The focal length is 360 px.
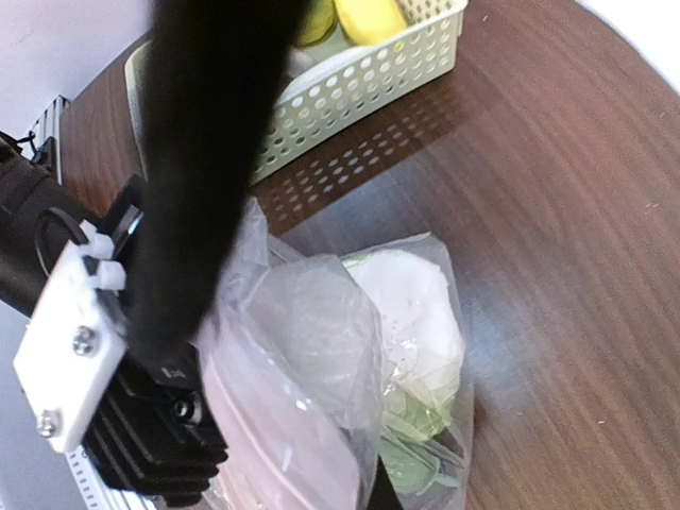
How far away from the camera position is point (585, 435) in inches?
8.22

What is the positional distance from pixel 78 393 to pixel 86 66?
2.297 feet

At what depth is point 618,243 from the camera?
0.770 ft

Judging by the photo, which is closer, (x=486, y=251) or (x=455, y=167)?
(x=486, y=251)

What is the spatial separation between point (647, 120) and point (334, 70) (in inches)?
11.84

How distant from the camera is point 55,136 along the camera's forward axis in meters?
0.457

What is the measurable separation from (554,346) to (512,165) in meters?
0.149

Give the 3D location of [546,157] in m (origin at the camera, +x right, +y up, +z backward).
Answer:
(0.170, 0.080, -0.265)

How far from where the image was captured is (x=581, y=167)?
0.839ft

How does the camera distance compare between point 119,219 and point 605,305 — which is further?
point 605,305

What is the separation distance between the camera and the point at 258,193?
1.049 feet

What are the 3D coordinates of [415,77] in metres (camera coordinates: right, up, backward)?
(0.062, 0.154, -0.287)

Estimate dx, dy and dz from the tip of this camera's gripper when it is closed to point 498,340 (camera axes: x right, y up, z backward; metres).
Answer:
(0.111, -0.010, -0.152)

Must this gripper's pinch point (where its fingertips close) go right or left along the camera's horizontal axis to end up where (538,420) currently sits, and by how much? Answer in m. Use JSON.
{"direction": "right", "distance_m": 0.142}

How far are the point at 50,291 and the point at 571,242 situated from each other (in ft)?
1.011

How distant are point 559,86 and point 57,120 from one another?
74.6cm

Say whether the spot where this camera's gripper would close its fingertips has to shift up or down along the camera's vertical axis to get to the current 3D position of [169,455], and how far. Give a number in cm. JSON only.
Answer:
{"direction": "up", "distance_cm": 1.6}

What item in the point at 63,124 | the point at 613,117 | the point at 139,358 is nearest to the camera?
the point at 139,358

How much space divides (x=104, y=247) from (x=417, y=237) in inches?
9.04

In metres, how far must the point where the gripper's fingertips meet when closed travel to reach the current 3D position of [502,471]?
0.204

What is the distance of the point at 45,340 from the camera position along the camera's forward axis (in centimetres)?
6.5

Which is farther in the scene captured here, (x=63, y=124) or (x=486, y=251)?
(x=63, y=124)

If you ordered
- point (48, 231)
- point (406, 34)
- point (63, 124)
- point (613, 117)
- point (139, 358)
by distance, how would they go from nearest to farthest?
point (139, 358), point (48, 231), point (406, 34), point (613, 117), point (63, 124)

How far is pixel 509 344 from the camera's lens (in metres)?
0.242

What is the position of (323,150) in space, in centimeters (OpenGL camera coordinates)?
(-1.9, 9.2, -31.4)

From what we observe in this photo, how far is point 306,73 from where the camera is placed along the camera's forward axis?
0.274m

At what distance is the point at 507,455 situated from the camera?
8.71 inches
